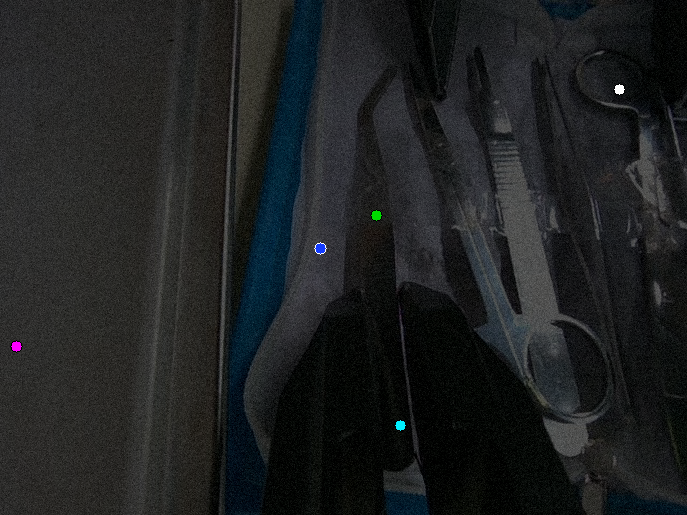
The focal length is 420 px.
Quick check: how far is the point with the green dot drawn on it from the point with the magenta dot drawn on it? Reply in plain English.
The estimated distance from the point with the magenta dot drawn on it to the point with the green dot drawn on it is 108mm.
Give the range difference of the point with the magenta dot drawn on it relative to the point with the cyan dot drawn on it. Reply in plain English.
Compared with the point with the cyan dot drawn on it, the point with the magenta dot drawn on it is farther from the lens by 39mm.
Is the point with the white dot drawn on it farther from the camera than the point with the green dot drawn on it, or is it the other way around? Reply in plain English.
In terms of distance to the camera, between the point with the white dot drawn on it and the point with the green dot drawn on it the larger belongs to the point with the white dot drawn on it.
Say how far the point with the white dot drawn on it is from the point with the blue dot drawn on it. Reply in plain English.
Measured in 3D, the distance from the point with the white dot drawn on it to the point with the blue dot drawn on it is 117mm.
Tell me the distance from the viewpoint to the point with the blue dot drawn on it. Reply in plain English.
The point with the blue dot drawn on it appears at a camera distance of 107mm.
